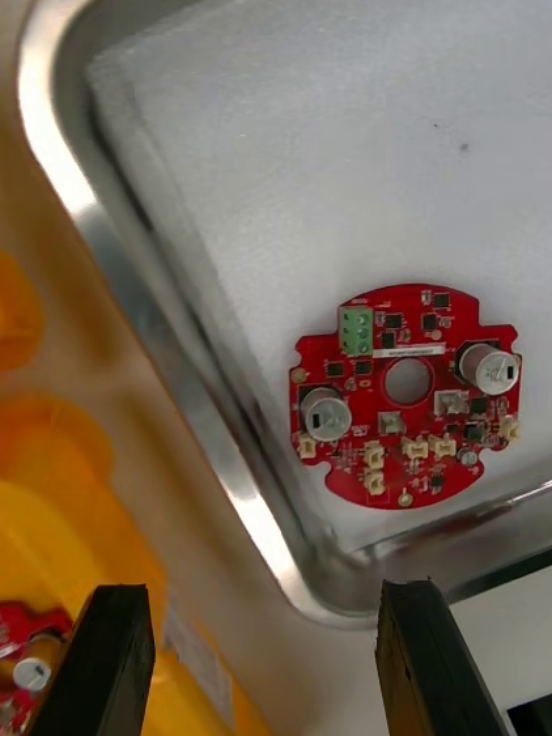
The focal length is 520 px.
[request] I'm trying to figure out if the spot at (394, 101) or the spot at (440, 450) is closer to the camera. Which?
[reply] That's the spot at (394, 101).
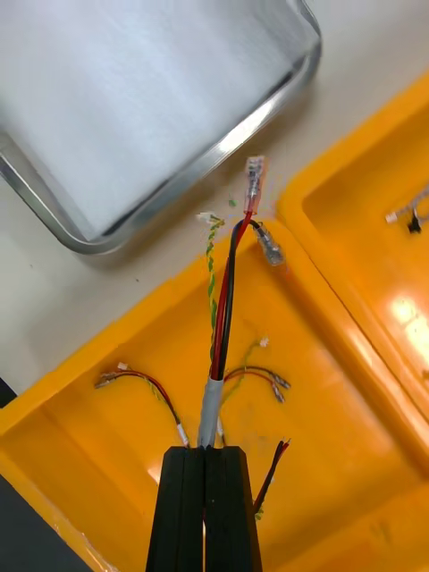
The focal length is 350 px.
[request] I'm trying to figure out if the spot at (214, 71) or the spot at (130, 391) is closer to the camera. Which?
[reply] That's the spot at (214, 71).
